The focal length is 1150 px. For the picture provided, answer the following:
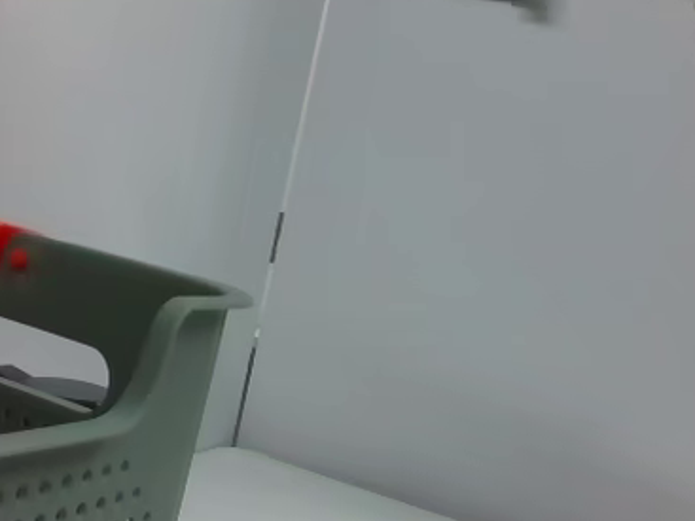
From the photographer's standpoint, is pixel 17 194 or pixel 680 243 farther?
pixel 680 243

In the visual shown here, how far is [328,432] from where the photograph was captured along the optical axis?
0.959 metres

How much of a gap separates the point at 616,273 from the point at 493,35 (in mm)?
205

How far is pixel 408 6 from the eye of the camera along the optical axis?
93.5cm

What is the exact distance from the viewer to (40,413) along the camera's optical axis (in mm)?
445

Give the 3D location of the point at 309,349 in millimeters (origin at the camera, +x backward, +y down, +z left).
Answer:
(-964, 75, 31)

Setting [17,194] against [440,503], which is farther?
[440,503]

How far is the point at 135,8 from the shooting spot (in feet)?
2.363

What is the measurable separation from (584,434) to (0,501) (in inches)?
26.04

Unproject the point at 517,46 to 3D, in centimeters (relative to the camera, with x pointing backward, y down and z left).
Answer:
(-90.7, -16.2, -12.8)

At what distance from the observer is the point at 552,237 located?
0.898m

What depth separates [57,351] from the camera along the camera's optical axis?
2.410 ft

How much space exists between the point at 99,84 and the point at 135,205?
95 mm

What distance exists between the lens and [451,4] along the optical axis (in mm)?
924

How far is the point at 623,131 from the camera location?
882 mm

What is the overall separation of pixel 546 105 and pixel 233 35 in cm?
24.4

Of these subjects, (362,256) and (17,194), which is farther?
(362,256)

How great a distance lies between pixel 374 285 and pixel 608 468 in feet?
0.758

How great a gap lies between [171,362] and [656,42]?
62.3cm

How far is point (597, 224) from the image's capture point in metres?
0.888

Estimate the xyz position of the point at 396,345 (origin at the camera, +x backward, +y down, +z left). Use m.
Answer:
(-0.938, 0.069, -0.040)
